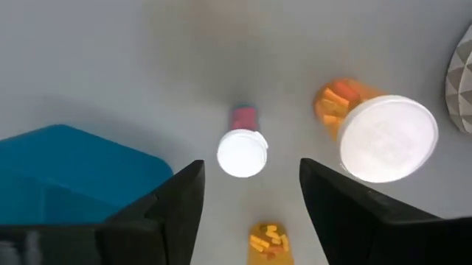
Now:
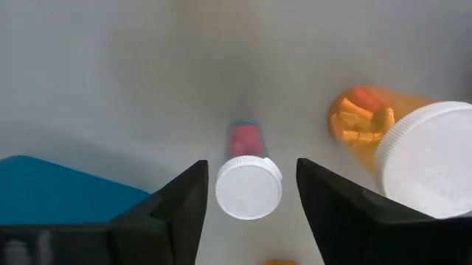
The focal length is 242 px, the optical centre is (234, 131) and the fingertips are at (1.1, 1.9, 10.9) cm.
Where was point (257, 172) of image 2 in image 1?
[249, 141]
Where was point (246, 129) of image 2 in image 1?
[244, 110]
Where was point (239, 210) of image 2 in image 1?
[234, 170]
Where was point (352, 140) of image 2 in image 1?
[331, 123]
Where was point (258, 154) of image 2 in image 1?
[251, 129]
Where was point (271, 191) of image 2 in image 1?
[259, 156]
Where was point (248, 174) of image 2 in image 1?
[242, 142]
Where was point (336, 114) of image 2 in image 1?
[319, 101]
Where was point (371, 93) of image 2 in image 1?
[349, 86]
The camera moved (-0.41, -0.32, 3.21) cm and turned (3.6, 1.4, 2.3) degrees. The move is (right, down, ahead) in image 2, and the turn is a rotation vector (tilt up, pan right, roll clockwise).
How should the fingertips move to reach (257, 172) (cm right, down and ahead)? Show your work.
In image 1: (249, 141)
Lens distortion: small
Corrected for the turn = (249, 141) rotated by (-3.6, -1.4, -2.3) degrees = (244, 156)
Disparity in y = 156 - 172 = -16 px
Pixels from centre = 156 - 131 = 25 px
Depth = (focal length * move down - pixels from centre * move ahead) / disparity = (242 * (-0.32) - 25 * 3.21) / (-16) = (-77.44 - 80.25) / (-16) = -157.69 / (-16) = 9.9 cm
Right of the camera = (x - centre x) * depth / focal length = (257 - 234) * 9.9 / 242 = 0.9 cm
Down from the camera = (y - centre y) * depth / focal length = (172 - 131) * 9.9 / 242 = 1.7 cm
Offset = (right, down, depth) - fingertips = (0.9, 1.7, 9.9) - (1.1, 1.9, 10.9) = (-0.2, -0.2, -1.0) cm
Between the fingers? yes
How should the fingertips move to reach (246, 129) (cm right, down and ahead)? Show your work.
In image 1: (244, 110)
Lens distortion: small
Corrected for the turn = (244, 110) rotated by (-3.6, -1.4, -2.3) degrees = (238, 125)
Disparity in x = 238 - 246 = -8 px, too small to triangulate
Depth ~ 14.6 cm
Right of the camera = (x - centre x) * depth / focal length = (246 - 234) * 14.6 / 242 = 0.7 cm
Down from the camera = (y - centre y) * depth / focal length = (129 - 131) * 14.6 / 242 = -0.1 cm
Offset = (right, down, depth) - fingertips = (0.7, -0.1, 14.6) - (1.1, 1.9, 10.9) = (-0.4, -2.0, 3.7) cm
Between the fingers? no
